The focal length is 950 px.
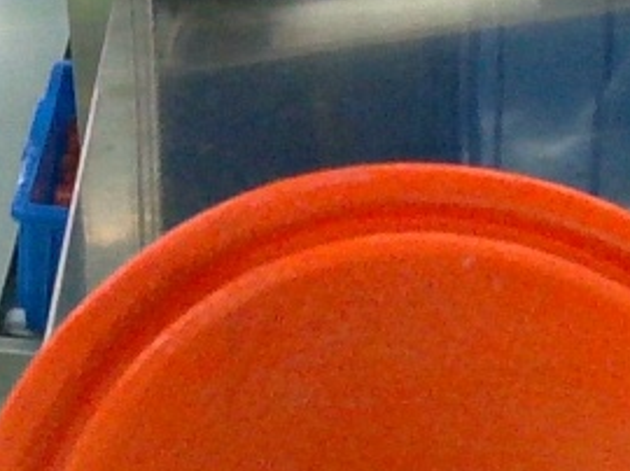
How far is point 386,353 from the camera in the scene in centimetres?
8.1

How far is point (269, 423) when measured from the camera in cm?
8.1

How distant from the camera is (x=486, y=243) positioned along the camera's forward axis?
8.0cm

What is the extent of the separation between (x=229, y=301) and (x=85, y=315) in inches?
0.51

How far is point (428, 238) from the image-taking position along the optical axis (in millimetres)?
81

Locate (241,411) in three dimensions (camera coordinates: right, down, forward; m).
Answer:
(-0.006, 0.015, 0.080)

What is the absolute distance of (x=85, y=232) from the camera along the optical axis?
1.413ft

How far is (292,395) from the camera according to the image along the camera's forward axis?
8.1 cm

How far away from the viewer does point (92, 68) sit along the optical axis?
72.2 cm

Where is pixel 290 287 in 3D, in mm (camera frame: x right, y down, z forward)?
(-2, 4, 80)

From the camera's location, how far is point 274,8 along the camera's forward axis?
670mm

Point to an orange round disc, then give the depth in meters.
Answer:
[453, 462], 0.083 meters
